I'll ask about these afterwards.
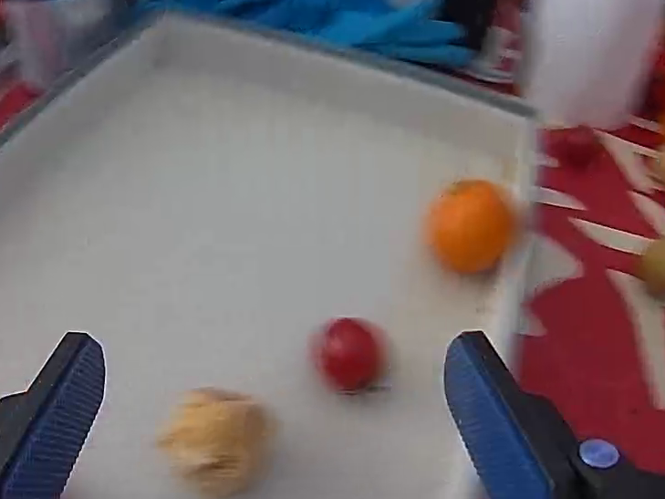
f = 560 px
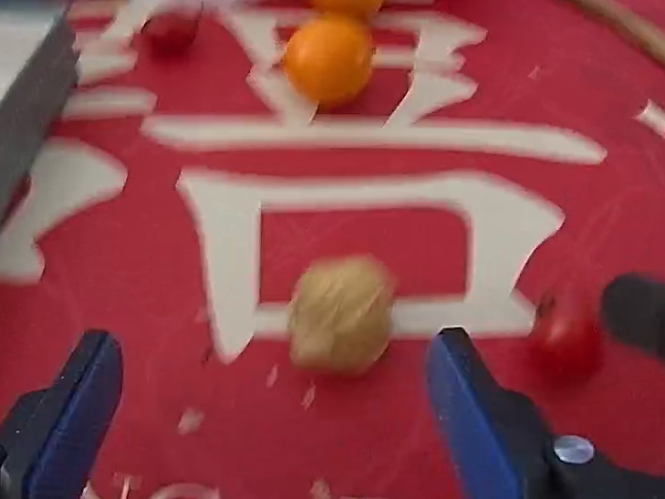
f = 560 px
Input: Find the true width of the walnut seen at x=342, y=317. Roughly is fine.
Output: 3 cm
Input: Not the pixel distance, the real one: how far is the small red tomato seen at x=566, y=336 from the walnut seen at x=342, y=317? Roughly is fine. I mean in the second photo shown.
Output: 7 cm
